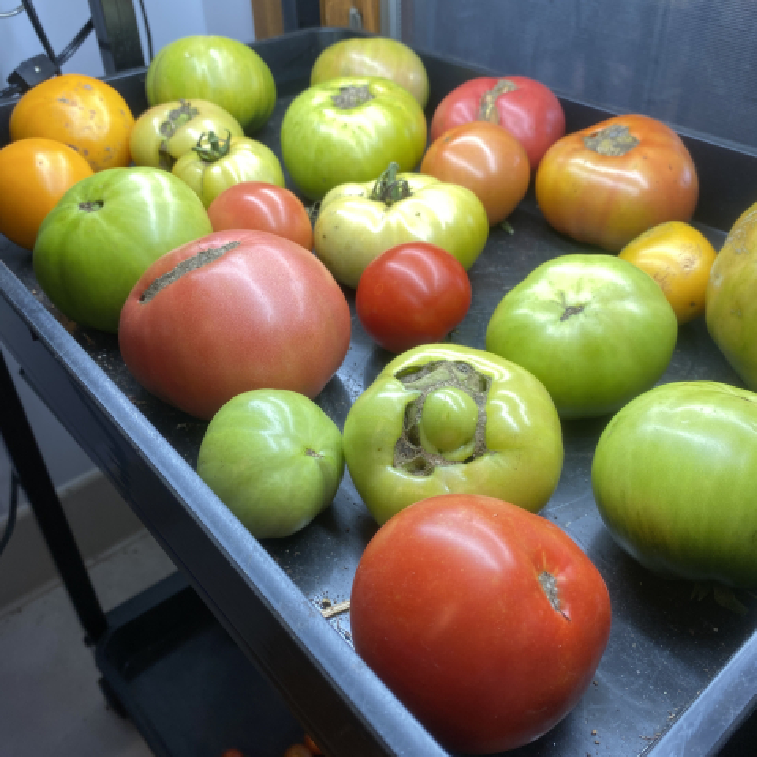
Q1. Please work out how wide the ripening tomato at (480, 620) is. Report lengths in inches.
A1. I'd put it at 3.4 inches.

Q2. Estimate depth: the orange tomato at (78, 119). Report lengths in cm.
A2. Its depth is about 66.1 centimeters.

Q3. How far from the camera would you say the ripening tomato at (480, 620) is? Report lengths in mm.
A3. Roughly 351 millimeters from the viewpoint.

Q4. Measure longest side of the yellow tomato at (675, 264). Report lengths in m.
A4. Best guess, 0.049 meters.

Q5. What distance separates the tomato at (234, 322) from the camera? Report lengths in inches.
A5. 18.4 inches from the camera.

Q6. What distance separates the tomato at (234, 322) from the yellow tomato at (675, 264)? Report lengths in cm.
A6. Roughly 22.2 centimeters.

